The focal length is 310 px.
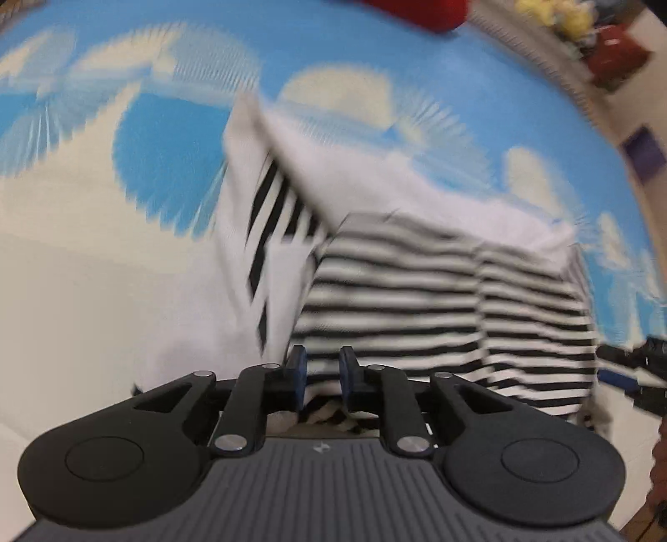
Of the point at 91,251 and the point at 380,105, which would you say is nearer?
the point at 91,251

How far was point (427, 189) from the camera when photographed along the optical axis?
270 millimetres

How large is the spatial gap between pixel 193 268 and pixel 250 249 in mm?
42

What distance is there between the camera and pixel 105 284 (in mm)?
174

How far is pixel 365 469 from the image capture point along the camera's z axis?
0.052 meters

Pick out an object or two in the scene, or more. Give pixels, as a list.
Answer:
- striped garment [438,308]

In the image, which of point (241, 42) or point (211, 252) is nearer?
point (211, 252)

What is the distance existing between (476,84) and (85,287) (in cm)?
62.9

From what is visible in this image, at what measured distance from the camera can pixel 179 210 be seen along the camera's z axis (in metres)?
0.207

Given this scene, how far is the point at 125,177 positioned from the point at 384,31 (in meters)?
0.493

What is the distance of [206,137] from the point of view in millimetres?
235

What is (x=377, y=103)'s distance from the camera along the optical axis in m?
0.321

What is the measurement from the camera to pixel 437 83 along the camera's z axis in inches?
15.28

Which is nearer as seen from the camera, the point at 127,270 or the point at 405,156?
the point at 127,270

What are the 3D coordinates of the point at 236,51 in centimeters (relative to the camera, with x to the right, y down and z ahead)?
(-10.7, -27.1, 29.0)

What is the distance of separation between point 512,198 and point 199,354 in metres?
0.385

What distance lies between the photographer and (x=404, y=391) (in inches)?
3.36

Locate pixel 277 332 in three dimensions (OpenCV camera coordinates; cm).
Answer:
(-3.1, 3.6, 19.9)
